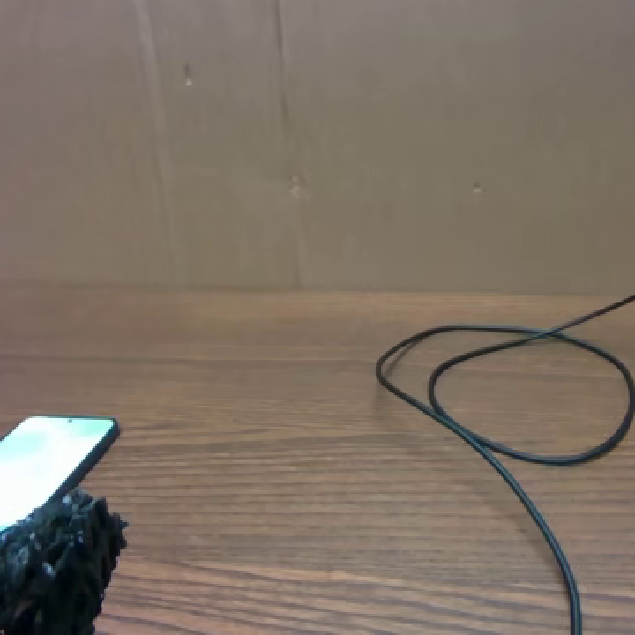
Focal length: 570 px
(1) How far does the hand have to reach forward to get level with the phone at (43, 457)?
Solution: 0.234m.
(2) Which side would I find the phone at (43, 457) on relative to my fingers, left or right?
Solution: Left.
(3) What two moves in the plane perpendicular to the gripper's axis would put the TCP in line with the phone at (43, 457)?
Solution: 0.239m to the left, 0.174m down.
